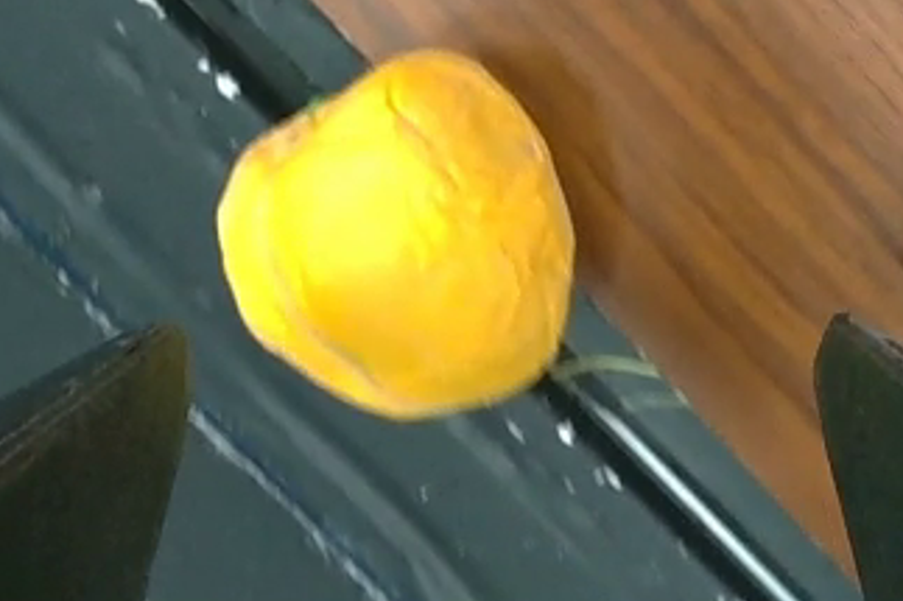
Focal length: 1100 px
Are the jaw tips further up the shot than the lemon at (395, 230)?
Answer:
No
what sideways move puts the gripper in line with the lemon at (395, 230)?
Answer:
Left 1.6 centimetres
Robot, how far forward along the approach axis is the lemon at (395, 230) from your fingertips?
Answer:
2.1 centimetres
